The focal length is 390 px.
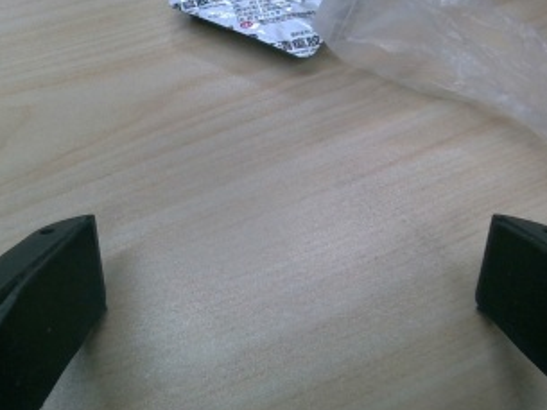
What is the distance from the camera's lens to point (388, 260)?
10.4 centimetres

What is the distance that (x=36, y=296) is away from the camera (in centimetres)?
6.0

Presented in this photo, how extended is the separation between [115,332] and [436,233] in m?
0.087

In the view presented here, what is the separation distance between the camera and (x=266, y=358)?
0.298 feet

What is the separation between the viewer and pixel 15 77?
0.125 metres

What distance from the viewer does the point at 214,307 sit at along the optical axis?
95mm

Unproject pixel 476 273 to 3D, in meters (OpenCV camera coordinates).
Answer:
(0.052, 0.018, 0.104)

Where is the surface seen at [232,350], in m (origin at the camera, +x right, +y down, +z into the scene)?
(-0.010, 0.034, 0.091)

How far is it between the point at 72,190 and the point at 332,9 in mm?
104

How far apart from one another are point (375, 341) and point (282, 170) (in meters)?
0.052

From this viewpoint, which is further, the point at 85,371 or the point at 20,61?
the point at 20,61

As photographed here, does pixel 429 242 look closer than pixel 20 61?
Yes

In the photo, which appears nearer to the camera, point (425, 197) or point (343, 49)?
point (425, 197)

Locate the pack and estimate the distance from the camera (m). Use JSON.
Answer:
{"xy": [257, 11], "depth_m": 0.133}

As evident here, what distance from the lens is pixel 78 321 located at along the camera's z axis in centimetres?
7.2

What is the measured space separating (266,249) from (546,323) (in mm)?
60

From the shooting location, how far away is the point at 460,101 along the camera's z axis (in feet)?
0.425

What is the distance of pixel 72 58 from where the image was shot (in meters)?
0.130
